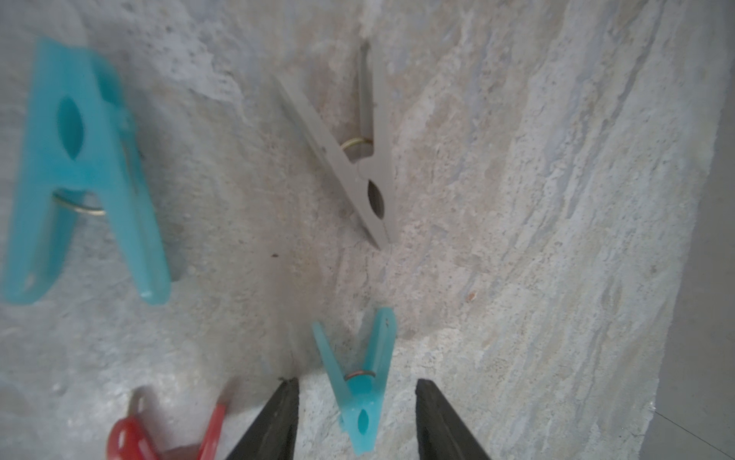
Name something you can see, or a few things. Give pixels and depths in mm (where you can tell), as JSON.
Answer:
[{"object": "bigger-looking teal peg", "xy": [86, 172], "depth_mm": 57}, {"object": "small teal peg", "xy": [360, 414], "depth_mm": 99}, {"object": "blurred red peg", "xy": [131, 438], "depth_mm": 81}, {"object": "grey peg", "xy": [358, 166]}]

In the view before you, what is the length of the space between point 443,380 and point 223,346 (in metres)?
0.100

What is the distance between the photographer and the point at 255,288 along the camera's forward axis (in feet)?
0.285

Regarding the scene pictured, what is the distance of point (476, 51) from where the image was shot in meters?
0.093

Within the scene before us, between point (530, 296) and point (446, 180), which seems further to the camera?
point (530, 296)

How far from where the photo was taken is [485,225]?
113 millimetres

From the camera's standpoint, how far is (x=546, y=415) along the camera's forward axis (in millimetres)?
163

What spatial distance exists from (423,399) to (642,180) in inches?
6.49

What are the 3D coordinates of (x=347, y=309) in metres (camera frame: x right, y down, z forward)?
(-0.003, 0.024, 0.100)

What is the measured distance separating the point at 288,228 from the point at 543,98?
115 mm

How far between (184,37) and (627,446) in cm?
36.8

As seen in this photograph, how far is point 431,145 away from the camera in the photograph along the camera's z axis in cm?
9.6

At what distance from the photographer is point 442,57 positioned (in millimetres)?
90

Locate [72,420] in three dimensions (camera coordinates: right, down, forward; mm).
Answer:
(-87, 50, 78)

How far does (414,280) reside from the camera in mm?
107

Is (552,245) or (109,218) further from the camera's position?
(552,245)

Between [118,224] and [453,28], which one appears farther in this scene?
[453,28]

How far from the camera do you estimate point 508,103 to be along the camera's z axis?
10.2cm
